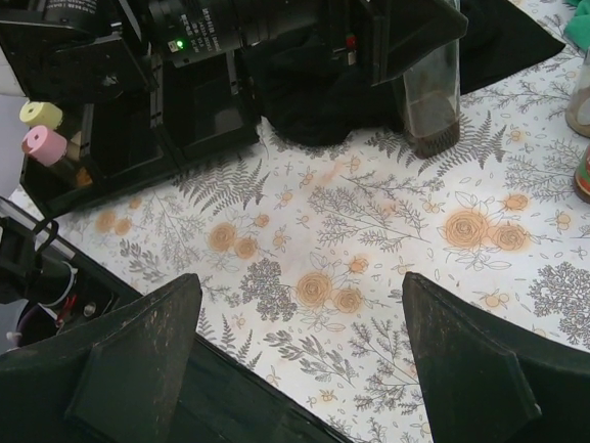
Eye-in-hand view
farther one between the point at (520, 353) and the point at (325, 57)	the point at (325, 57)
depth reading for the point at (555, 251)	36.7 centimetres
the point at (35, 219) camera depth	67.8 centimetres
more distant of the point at (322, 277) / the point at (161, 406)	the point at (322, 277)
est. distance the point at (520, 353) to the point at (35, 219)	77.1 centimetres
estimated 3D distance, the point at (555, 251) to the point at (322, 277)	22.9 centimetres
range to the point at (536, 284)	36.0 centimetres
